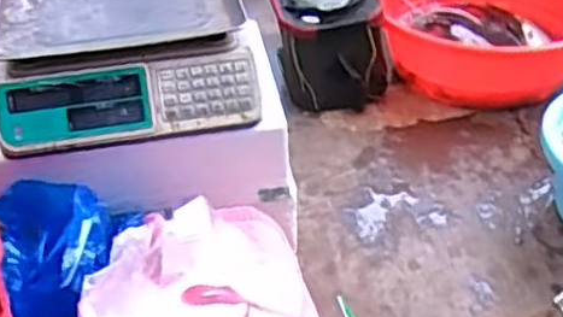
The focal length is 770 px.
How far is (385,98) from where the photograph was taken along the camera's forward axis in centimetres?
148.8

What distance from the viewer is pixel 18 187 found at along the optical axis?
0.978 m

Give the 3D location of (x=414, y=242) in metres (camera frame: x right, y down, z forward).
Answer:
(0.207, 0.131, 1.197)

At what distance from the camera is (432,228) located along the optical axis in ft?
4.011

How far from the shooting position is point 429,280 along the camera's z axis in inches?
44.83

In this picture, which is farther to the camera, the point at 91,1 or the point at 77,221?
the point at 91,1

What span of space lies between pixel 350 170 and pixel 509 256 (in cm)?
31.3

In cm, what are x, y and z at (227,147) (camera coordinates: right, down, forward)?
(-7.1, -1.4, 100.5)

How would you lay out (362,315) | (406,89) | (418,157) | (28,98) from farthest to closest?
(406,89) > (418,157) > (362,315) > (28,98)

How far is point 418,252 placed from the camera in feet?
3.878

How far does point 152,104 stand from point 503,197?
0.627 meters

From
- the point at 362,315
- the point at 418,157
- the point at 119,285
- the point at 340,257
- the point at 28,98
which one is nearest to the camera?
the point at 119,285

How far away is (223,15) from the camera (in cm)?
108.9

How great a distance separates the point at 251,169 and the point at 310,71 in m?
0.451

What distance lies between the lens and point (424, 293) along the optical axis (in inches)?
44.04

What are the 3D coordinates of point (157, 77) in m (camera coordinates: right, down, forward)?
(-0.157, -0.103, 0.975)

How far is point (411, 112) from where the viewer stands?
1.461 meters

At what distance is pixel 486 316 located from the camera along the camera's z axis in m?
1.082

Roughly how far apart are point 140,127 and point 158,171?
0.071m

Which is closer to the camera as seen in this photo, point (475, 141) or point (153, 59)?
point (153, 59)

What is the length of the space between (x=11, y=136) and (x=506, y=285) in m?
0.716

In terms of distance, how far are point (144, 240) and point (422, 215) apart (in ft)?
1.839

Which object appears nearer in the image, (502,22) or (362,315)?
(362,315)
